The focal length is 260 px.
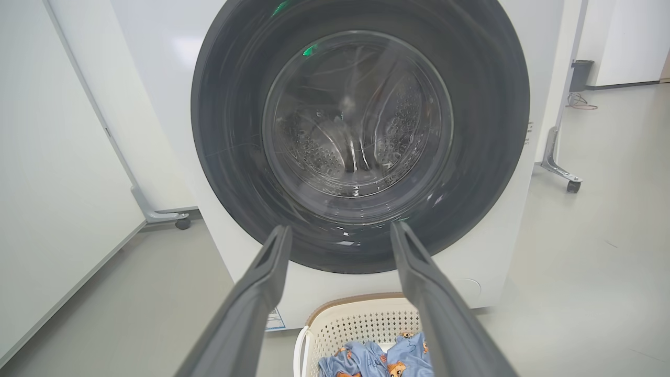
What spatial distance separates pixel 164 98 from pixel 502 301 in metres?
0.83

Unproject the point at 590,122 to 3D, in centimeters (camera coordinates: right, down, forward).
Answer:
(172.4, -51.4, 168.0)

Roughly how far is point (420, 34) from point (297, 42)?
0.527ft

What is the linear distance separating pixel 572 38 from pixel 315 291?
1.24 metres

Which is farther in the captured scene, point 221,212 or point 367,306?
point 367,306

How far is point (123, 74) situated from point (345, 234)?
3.202 feet

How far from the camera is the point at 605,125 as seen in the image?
1.61 meters

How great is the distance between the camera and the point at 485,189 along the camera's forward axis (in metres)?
0.42

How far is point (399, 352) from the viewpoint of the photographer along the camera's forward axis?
0.52 meters

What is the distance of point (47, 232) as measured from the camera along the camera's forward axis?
731 mm

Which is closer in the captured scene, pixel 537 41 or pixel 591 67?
pixel 537 41

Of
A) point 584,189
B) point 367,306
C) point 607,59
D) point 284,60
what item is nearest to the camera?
point 284,60

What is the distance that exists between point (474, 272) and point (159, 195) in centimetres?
119.0

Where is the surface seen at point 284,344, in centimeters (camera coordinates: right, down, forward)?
(-12.5, 35.6, 62.9)

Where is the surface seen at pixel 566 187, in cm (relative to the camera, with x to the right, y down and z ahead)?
(96.5, -4.7, 105.6)

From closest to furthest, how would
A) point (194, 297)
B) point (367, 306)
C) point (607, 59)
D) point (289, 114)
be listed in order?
point (289, 114) < point (367, 306) < point (194, 297) < point (607, 59)

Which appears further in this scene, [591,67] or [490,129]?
[591,67]

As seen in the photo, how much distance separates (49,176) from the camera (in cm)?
75.0

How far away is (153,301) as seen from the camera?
0.79 meters

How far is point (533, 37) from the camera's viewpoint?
1.149ft

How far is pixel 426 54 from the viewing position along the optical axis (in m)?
0.35

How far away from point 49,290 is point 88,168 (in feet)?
1.34

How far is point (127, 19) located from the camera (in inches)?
12.61
